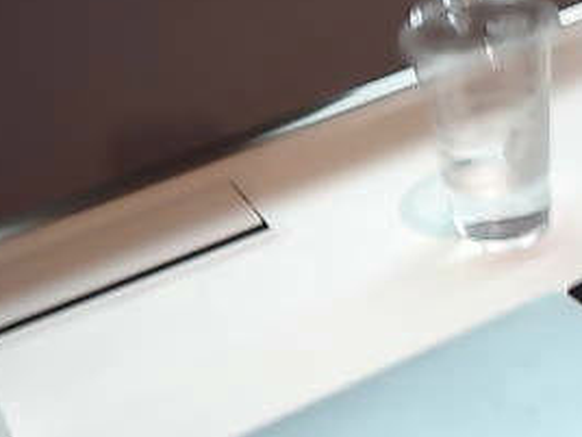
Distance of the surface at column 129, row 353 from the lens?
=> Approximately 0.641 m
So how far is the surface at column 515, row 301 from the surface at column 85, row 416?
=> Approximately 0.269 m
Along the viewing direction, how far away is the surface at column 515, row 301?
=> Approximately 0.593 m
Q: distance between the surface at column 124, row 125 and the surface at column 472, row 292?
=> Approximately 0.337 m
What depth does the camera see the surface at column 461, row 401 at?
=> Approximately 0.499 m
